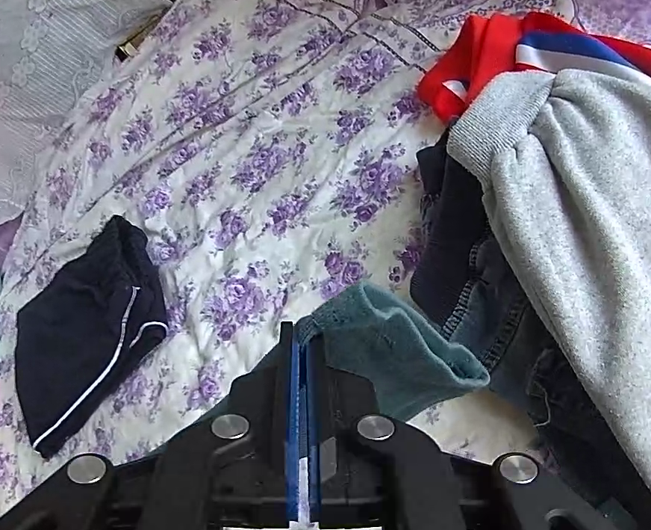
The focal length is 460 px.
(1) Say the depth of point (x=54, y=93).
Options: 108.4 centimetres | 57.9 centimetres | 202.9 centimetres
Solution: 57.9 centimetres
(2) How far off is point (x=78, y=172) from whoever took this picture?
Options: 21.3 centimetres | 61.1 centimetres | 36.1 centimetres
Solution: 61.1 centimetres
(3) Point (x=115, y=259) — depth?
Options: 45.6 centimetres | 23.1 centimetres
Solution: 45.6 centimetres
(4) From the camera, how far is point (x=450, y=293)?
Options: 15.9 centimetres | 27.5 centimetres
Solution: 27.5 centimetres
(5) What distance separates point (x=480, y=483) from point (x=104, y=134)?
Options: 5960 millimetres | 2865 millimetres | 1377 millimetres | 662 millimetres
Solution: 662 millimetres
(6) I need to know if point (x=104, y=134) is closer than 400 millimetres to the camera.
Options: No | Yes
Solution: No
